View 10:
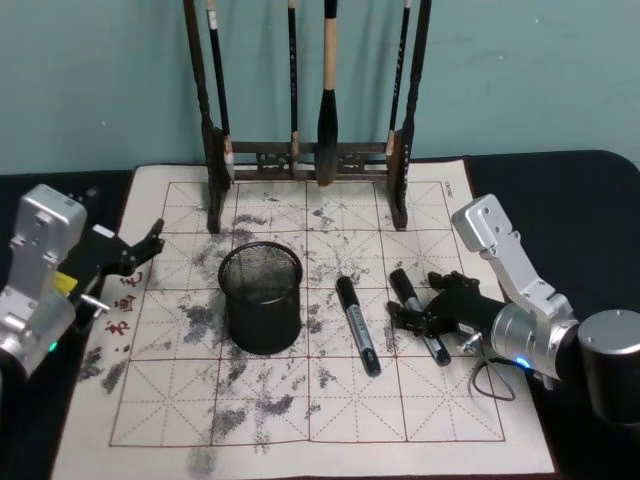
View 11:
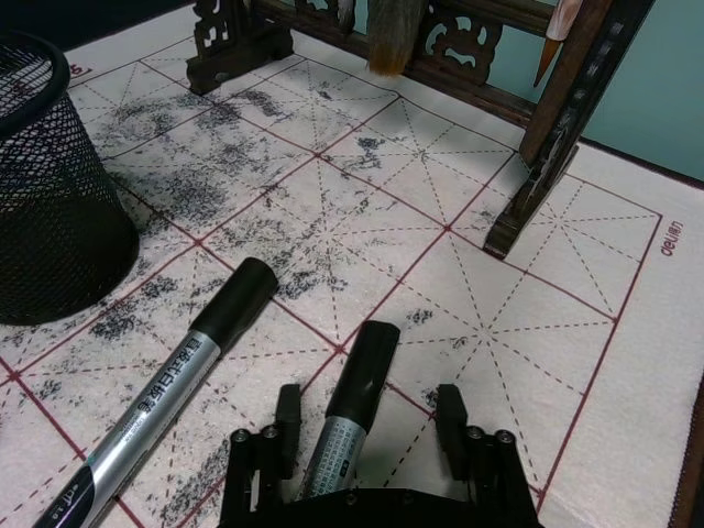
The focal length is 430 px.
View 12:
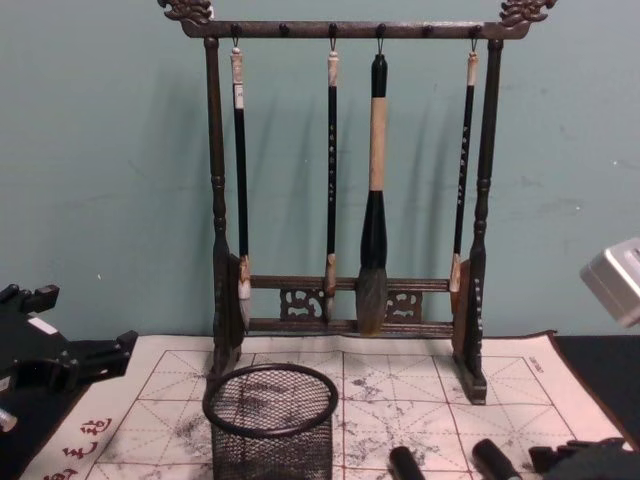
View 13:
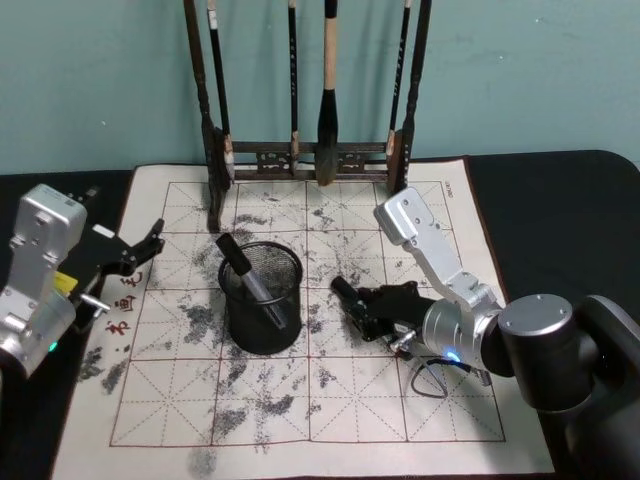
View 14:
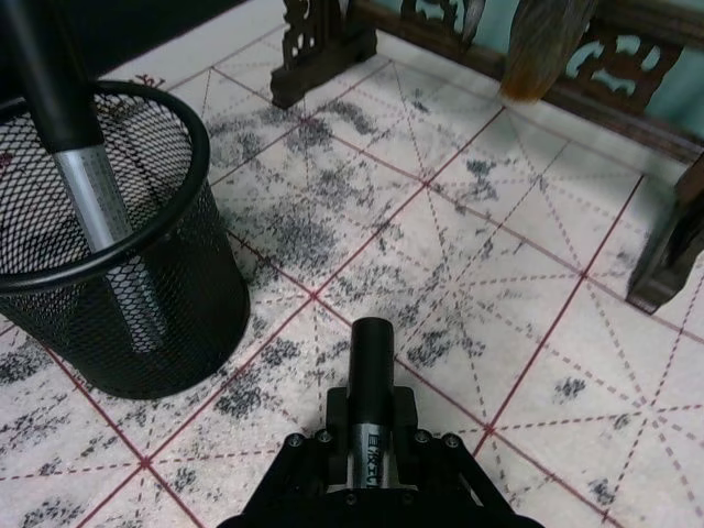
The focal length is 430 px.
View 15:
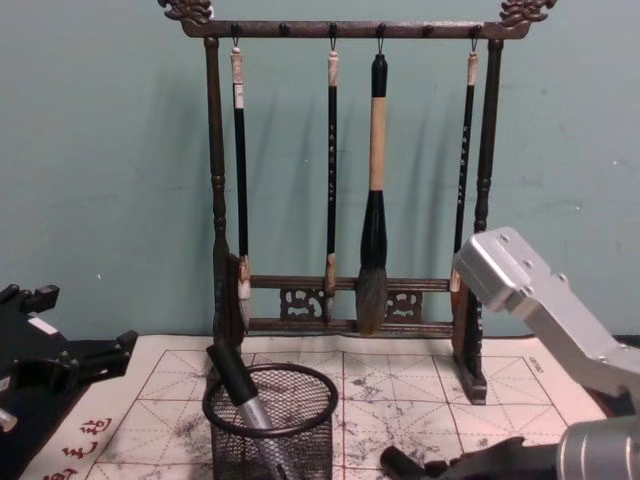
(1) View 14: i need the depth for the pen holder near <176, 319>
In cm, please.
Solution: 15.3 cm.
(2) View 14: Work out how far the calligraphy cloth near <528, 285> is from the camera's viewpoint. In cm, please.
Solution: 22.0 cm.
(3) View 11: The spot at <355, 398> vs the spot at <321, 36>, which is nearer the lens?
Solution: The spot at <355, 398>.
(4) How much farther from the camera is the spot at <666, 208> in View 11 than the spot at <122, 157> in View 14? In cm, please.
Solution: 9.1 cm.
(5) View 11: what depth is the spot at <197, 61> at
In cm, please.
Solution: 31.8 cm.
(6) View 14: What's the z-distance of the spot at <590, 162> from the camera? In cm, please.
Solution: 27.4 cm.
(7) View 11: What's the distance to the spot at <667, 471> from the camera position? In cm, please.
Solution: 17.1 cm.
